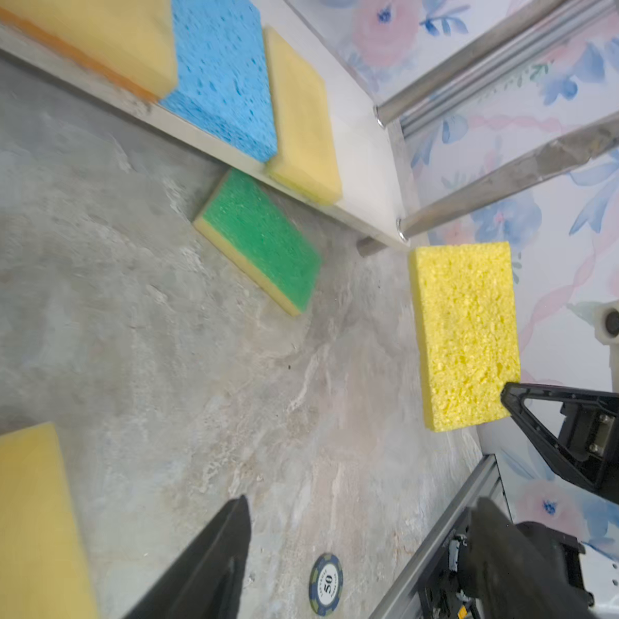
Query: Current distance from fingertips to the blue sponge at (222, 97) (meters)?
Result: Roughly 0.233 m.
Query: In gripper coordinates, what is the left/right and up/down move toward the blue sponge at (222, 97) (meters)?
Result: To center the blue sponge at (222, 97) on the tool axis, the gripper moves 0.083 m left and 0.106 m up.
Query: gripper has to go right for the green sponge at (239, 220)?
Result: no
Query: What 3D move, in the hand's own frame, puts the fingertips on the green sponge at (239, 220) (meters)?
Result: The gripper should go 0.097 m left, 0.026 m up and 0.231 m forward.
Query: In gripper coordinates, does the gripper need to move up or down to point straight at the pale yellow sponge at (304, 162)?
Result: You'd move up.
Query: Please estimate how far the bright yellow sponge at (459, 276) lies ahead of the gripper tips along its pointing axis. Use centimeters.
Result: It's 17.4 cm.
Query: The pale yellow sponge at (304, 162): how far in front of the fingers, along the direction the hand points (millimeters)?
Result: Still 228 mm.
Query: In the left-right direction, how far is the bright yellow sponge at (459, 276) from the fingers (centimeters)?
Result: About 7.4 cm right, I think.
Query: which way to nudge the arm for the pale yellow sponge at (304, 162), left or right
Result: For the pale yellow sponge at (304, 162), it's left.
